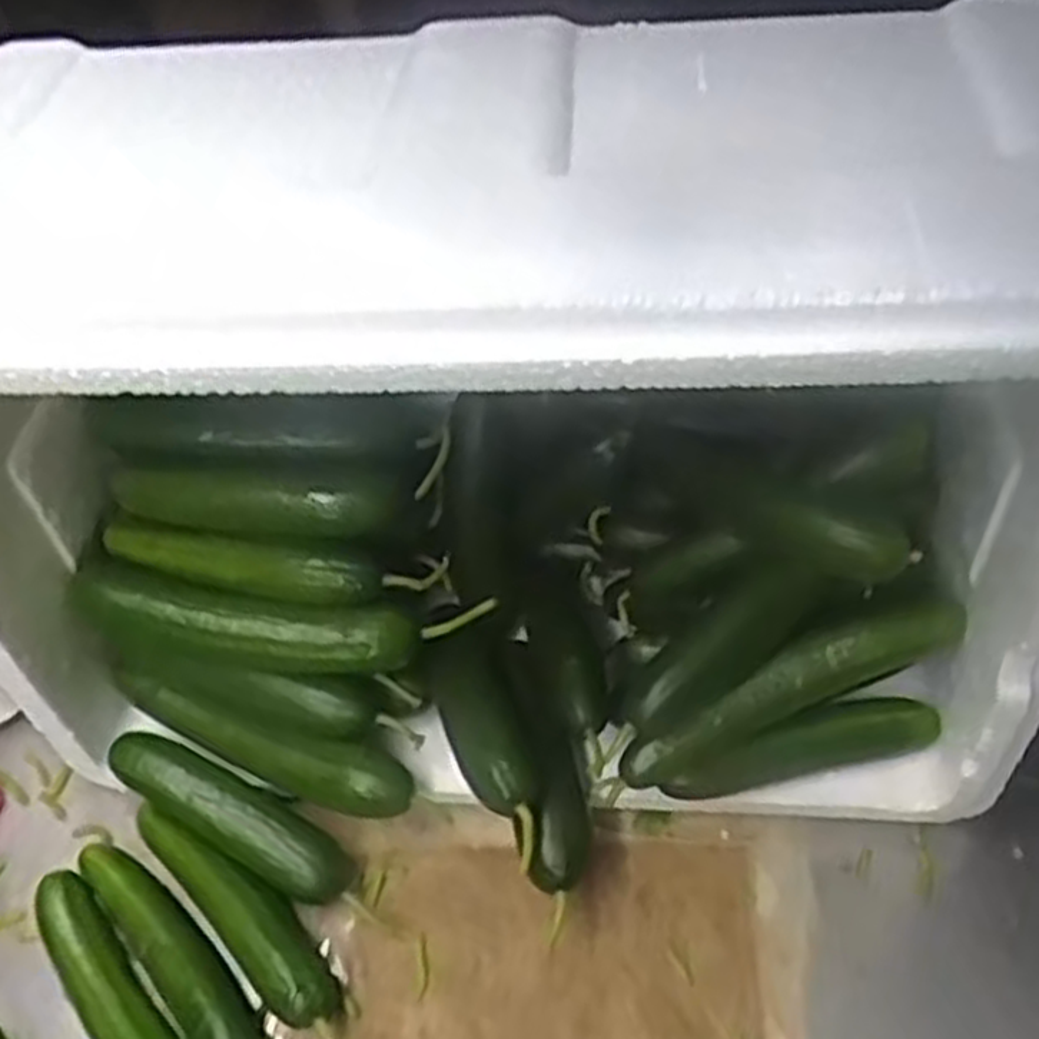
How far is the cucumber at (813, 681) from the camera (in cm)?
44.8
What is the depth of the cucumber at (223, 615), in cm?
47.1
